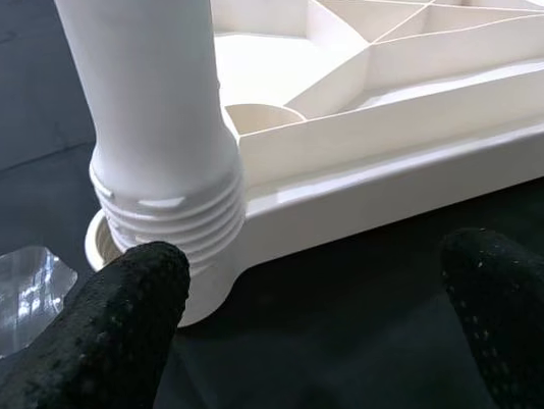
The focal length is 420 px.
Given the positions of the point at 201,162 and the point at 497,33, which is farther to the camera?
the point at 497,33

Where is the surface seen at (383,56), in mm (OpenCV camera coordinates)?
(67, -89, 247)

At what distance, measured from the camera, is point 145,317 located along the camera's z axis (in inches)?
2.84

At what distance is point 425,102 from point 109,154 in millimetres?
136

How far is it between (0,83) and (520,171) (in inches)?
13.07

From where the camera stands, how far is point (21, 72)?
30.3cm

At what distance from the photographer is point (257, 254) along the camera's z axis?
0.561ft

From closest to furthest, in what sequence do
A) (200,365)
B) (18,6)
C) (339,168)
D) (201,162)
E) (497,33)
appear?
(201,162) < (200,365) < (339,168) < (497,33) < (18,6)

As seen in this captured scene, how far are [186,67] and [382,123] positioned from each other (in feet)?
0.357

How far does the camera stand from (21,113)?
0.875 feet

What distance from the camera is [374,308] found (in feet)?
0.531

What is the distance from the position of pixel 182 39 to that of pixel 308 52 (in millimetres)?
218

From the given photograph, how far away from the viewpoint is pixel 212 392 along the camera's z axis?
0.142m

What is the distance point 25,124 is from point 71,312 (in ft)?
0.778

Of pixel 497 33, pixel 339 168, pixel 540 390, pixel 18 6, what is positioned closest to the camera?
pixel 540 390

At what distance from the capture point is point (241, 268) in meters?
0.172

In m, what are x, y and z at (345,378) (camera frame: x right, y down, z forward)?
(0.026, 0.062, 0.144)

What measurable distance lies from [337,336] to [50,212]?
15.0 cm

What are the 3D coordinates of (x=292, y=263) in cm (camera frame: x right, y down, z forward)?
(0.9, 2.6, 17.7)

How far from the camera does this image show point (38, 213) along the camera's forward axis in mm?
204

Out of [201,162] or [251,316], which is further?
[251,316]

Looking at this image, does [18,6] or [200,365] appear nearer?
[200,365]

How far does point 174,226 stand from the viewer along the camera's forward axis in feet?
0.384
